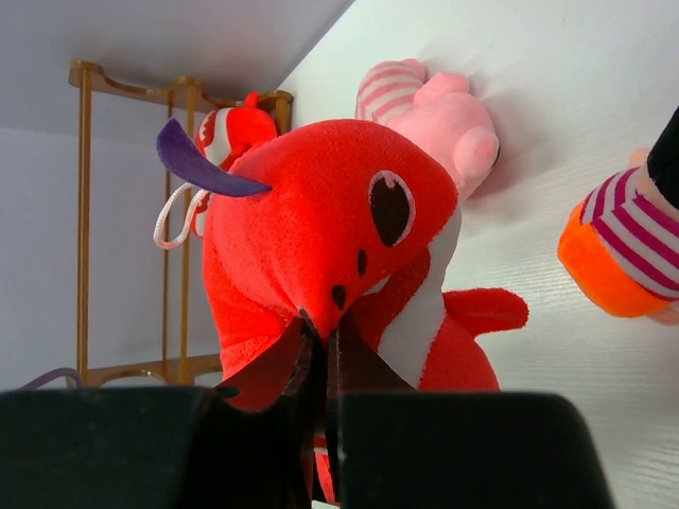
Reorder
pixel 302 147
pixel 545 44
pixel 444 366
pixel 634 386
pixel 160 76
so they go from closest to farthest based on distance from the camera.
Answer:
pixel 302 147, pixel 444 366, pixel 634 386, pixel 545 44, pixel 160 76

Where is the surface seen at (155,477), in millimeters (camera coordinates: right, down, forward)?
(-13, 16, 30)

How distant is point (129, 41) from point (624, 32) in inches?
23.05

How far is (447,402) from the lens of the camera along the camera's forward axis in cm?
3.3

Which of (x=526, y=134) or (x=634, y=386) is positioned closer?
(x=634, y=386)

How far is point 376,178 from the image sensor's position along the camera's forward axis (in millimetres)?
127

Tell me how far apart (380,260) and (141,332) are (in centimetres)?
81.5

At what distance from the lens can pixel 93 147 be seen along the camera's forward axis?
0.82 metres

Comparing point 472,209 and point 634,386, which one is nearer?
point 634,386

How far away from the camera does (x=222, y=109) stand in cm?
69.6

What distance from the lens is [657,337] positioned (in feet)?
0.90

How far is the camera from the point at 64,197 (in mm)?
781

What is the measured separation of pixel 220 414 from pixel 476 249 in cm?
38.5

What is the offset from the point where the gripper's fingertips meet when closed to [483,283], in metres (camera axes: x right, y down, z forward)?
(0.137, 0.005, 0.240)

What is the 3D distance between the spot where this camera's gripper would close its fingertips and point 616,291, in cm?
18.2

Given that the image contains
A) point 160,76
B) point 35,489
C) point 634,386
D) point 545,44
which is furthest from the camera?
point 160,76

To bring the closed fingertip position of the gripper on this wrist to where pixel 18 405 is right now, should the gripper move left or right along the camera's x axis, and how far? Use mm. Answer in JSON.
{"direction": "left", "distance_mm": 21}

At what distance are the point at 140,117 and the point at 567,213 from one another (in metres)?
0.72

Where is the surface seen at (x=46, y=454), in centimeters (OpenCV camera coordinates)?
(-2.2, 1.5, 3.1)

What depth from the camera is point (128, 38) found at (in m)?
0.57

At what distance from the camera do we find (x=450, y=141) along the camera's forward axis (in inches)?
13.05

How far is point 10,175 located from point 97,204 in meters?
0.14

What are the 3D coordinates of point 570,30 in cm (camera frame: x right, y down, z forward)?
(17.9, -17.8, 32.4)

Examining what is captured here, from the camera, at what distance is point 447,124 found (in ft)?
1.10

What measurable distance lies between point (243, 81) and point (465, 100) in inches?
19.15

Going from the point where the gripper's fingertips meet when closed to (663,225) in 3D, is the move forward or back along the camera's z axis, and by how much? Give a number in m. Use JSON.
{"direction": "forward", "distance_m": 0.064}

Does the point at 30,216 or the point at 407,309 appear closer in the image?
the point at 407,309
